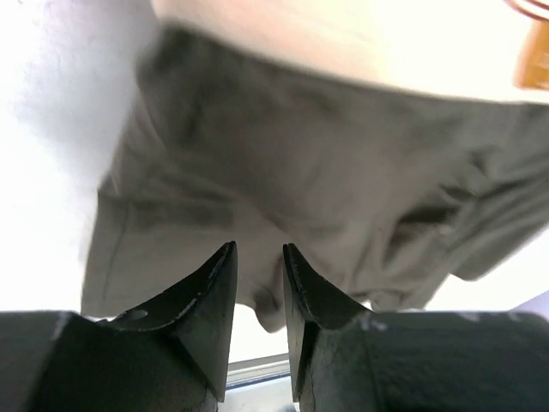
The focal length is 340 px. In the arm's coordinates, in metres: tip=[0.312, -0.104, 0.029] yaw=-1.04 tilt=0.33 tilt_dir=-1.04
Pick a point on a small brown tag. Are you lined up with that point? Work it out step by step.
Small brown tag: at (533, 73)
Going straight down, the gripper lands at: (255, 232)
Offset right in the image ≈ 0.120 m
Offset up in the image ≈ 0.056 m
Image right, in the arm's axes = (cos(yaw), sin(yaw)) = (cos(-1.04), sin(-1.04)) = (0.506, -0.862)
Image up, in the arm's axes = (-sin(yaw), cos(yaw)) = (0.862, 0.506)
Move = offset right · image right + offset up · image up = 0.120 · (0.506, -0.862) + 0.056 · (0.862, 0.506) = (0.109, -0.075) m
New position = tip + move = (0.312, -0.104) + (0.109, -0.075) = (0.421, -0.179) m
Length of the move = √(0.109² + (-0.075)²) = 0.132 m
Lined up (within 0.02 m)? 0.132 ≥ 0.02, so no
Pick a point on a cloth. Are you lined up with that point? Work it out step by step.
Cloth: at (399, 189)
Going straight down, the gripper lands at: (255, 232)
Offset right in the image ≈ 0.071 m
Offset up in the image ≈ 0.007 m
Image right, in the arm's axes = (cos(yaw), sin(yaw)) = (cos(-1.04), sin(-1.04)) = (0.506, -0.862)
Image up, in the arm's axes = (-sin(yaw), cos(yaw)) = (0.862, 0.506)
Move = offset right · image right + offset up · image up = 0.071 · (0.506, -0.862) + 0.007 · (0.862, 0.506) = (0.042, -0.058) m
New position = tip + move = (0.312, -0.104) + (0.042, -0.058) = (0.354, -0.162) m
Length of the move = √(0.042² + (-0.058)²) = 0.072 m
Lined up (within 0.02 m)? 0.072 ≥ 0.02, so no
